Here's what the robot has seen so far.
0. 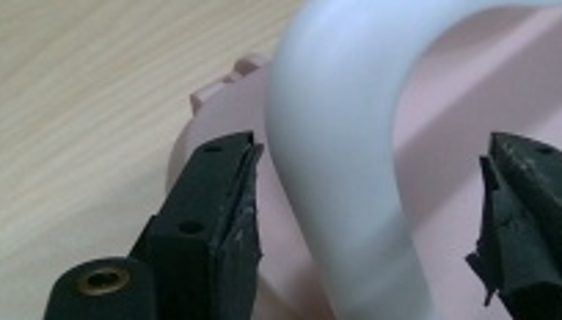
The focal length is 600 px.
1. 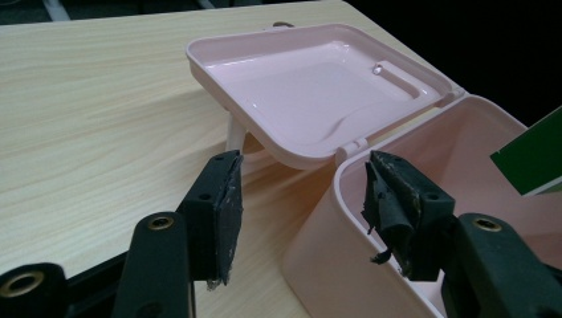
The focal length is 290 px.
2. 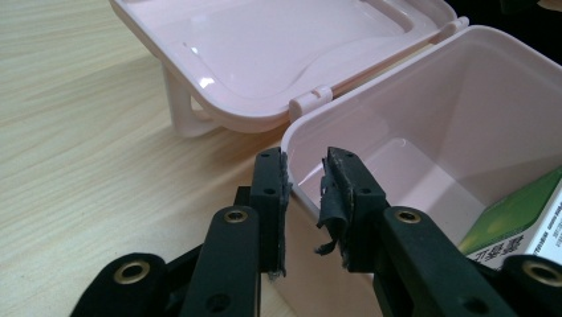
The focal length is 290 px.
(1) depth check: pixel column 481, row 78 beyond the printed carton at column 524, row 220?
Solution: Yes.
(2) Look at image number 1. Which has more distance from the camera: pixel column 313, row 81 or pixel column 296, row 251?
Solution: Pixel column 313, row 81.
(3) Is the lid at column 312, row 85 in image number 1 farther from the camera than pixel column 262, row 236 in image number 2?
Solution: Yes.
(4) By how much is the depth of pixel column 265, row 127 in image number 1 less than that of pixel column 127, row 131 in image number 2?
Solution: 3 inches.
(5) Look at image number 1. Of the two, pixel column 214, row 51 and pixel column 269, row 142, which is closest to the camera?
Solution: Pixel column 269, row 142.
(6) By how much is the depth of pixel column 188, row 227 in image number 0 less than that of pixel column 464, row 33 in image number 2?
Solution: 5 inches.
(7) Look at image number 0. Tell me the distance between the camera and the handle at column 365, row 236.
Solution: 3 inches.
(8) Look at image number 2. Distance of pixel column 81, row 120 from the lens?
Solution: 10 inches.
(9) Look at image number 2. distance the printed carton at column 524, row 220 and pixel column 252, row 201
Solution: 7 inches.
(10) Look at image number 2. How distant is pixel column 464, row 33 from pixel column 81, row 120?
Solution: 12 inches.
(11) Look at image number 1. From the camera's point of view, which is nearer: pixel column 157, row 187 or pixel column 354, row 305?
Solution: Pixel column 354, row 305.
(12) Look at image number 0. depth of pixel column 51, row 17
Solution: 13 inches.
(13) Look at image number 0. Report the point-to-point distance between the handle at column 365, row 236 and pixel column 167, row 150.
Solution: 9 inches.
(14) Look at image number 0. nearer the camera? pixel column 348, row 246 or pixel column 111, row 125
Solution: Pixel column 348, row 246.
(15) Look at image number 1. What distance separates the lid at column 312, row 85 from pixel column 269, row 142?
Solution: 5 inches.
